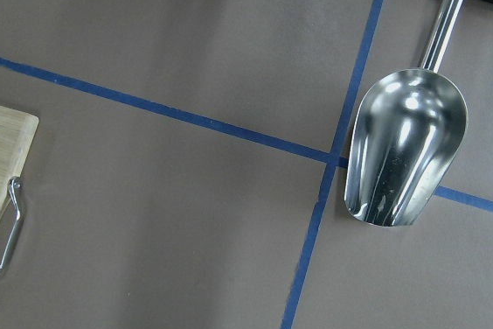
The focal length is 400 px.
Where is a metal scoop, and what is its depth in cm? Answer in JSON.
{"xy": [412, 115], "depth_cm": 36.1}
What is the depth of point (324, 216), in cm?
39.2
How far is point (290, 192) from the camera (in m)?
0.395
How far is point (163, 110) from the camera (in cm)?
40.2
